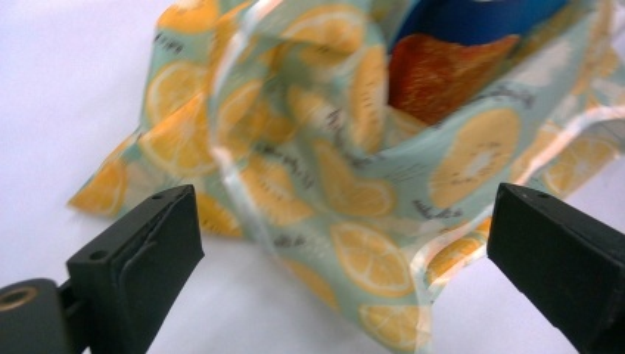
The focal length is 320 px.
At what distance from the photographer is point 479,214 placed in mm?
154

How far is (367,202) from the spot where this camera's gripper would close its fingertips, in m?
0.035

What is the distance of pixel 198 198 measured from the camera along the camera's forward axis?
0.531ft

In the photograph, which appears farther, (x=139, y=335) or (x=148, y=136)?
(x=148, y=136)

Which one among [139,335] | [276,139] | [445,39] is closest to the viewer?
[139,335]

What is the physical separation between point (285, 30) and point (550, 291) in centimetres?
11.7

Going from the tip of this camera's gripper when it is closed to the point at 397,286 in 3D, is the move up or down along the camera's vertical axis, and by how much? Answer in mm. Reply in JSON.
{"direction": "down", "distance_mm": 41}

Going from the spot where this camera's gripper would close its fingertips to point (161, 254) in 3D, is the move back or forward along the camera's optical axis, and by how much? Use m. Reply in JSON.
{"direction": "back", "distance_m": 0.041}

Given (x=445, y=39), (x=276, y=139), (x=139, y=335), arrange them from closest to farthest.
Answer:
1. (x=139, y=335)
2. (x=445, y=39)
3. (x=276, y=139)

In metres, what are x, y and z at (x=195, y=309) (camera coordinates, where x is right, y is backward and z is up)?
(-0.061, -0.164, -0.068)

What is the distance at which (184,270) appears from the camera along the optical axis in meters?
0.084

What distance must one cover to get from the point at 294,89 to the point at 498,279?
0.188m

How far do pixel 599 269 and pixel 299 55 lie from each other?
0.381 ft

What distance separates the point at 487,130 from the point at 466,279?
0.123m

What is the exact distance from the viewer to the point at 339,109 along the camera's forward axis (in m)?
0.131

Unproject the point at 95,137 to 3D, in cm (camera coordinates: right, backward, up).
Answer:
(-12.9, -18.8, 2.3)

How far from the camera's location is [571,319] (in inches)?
2.61

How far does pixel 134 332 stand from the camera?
0.062 m

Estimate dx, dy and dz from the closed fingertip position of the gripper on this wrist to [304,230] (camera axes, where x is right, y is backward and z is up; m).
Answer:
(-0.013, -0.030, -0.017)

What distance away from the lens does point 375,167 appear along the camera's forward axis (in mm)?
132

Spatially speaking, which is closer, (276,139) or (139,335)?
(139,335)

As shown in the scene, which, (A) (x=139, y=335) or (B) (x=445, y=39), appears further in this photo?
(B) (x=445, y=39)

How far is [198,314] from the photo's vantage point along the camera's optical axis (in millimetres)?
163

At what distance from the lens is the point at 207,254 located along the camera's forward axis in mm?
177

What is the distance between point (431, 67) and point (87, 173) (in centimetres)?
19.1

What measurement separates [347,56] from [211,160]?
0.084m

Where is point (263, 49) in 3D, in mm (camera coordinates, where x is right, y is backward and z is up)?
(-20, -130, 52)
